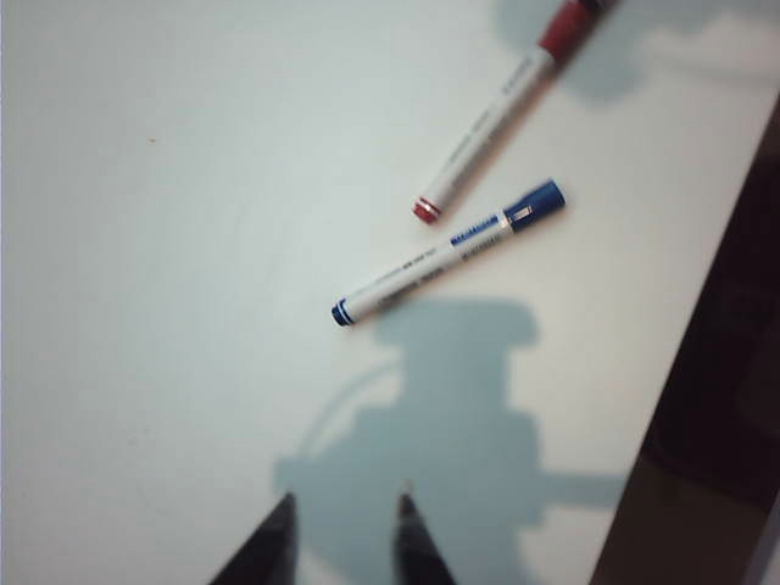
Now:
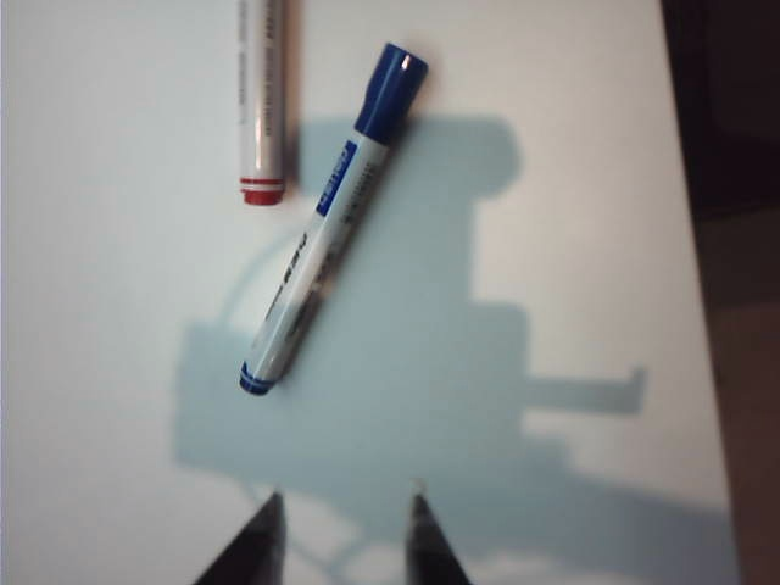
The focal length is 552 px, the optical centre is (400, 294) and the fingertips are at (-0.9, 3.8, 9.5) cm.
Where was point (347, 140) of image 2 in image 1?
[495, 215]
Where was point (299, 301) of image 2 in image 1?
[403, 283]
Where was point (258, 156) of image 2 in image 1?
[438, 192]
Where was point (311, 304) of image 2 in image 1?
[408, 290]
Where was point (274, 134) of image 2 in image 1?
[455, 187]
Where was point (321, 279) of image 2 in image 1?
[425, 280]
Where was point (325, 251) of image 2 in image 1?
[438, 266]
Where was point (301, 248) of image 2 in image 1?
[427, 254]
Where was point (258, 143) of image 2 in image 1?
[443, 186]
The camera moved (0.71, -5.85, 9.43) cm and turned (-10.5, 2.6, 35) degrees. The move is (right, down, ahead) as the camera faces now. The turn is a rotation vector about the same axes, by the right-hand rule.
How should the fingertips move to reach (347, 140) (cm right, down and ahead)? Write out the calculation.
Same point in image 1: (495, 215)
Lens distortion: small
With the camera's turn undone = (495, 215) rotated by (10.5, -2.6, -35) degrees = (379, 79)
Disparity in y = 79 − 140 = -61 px
Pixels from centre = 79 − 294 = -215 px
Depth = (focal length × move down − pixels from centre × move ahead) ÷ disparity = (552 × (-5.85) − (-215) × 9.43) ÷ (-61) = (-3229.2 − (-2027.45)) ÷ (-61) = -1201.75 ÷ (-61) = 19.7 cm
Right of the camera = (x − centre x) × depth ÷ focal length = (347 − 400) × 19.7 ÷ 552 = -1.9 cm
Down from the camera = (y − centre y) × depth ÷ focal length = (140 − 294) × 19.7 ÷ 552 = -5.5 cm
From the fingertips = (right, down, depth) − fingertips = (-1.9, -5.5, 19.7) − (-0.9, 3.8, 9.5) = (-1.0, -9.3, 10.2) cm
Would the fingertips close on that exact spot? no
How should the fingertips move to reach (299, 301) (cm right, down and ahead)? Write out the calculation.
Same point in image 1: (403, 283)
Lens distortion: small
With the camera's turn undone = (403, 283) rotated by (10.5, -2.6, -35) degrees = (342, 194)
Disparity in y = 194 − 301 = -107 px
Pixels from centre = 194 − 294 = -100 px
Depth = (focal length × move down − pixels from centre × move ahead) ÷ disparity = (552 × (-5.85) − (-100) × 9.43) ÷ (-107) = (-3229.2 − (-943)) ÷ (-107) = -2286.2 ÷ (-107) = 21.4 cm
Right of the camera = (x − centre x) × depth ÷ focal length = (299 − 400) × 21.4 ÷ 552 = -3.9 cm
Down from the camera = (y − centre y) × depth ÷ focal length = (301 − 294) × 21.4 ÷ 552 = 0.3 cm
From the fingertips = (right, down, depth) − fingertips = (-3.9, 0.3, 21.4) − (-0.9, 3.8, 9.5) = (-3.0, -3.5, 11.9) cm
Would the fingertips close on that exact spot? no
